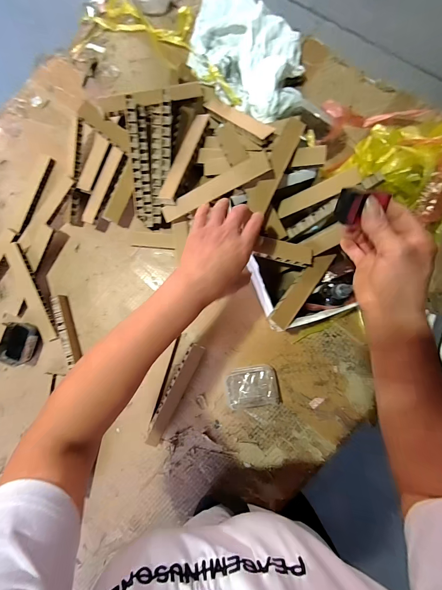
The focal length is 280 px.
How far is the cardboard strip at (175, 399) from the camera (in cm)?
52.5
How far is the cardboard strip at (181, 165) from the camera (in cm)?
52.7
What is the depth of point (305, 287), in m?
0.46
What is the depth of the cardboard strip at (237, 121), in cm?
53.1
